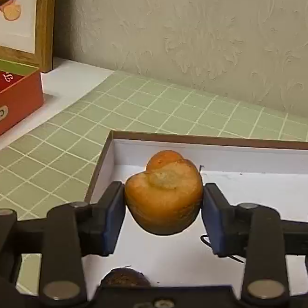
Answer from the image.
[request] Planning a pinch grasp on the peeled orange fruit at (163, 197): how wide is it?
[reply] 1.4in
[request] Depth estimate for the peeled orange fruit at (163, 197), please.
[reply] 5.5in
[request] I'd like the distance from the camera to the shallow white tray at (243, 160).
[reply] 15.0in
